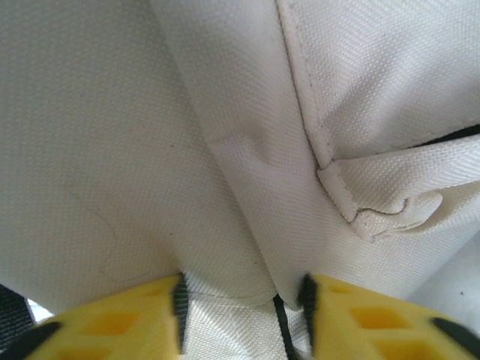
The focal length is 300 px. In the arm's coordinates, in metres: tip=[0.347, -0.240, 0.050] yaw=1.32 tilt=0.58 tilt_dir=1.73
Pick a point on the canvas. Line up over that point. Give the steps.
Canvas: pixel (226, 150)
Where the gripper would land: (241, 283)
Error right in the picture ~ -0.009 m
Error up in the picture ~ 0.045 m
Picture right, in the arm's axes = (cos(yaw), sin(yaw)) = (cos(1.32), sin(1.32)) = (0.248, 0.969)
Picture up, in the arm's axes = (-sin(yaw), cos(yaw)) = (-0.969, 0.248)
Move = error right * picture right + error up * picture up = -0.009 * (0.248, 0.969) + 0.045 * (-0.969, 0.248) = (-0.046, 0.002) m
Goal = tip + move = (0.347, -0.240) + (-0.046, 0.002) = (0.301, -0.238) m
Distance to move = sqrt((-0.046)**2 + 0.002**2) = 0.046 m
Already lined up (within 0.02 m)? 0.046 >= 0.02, so no
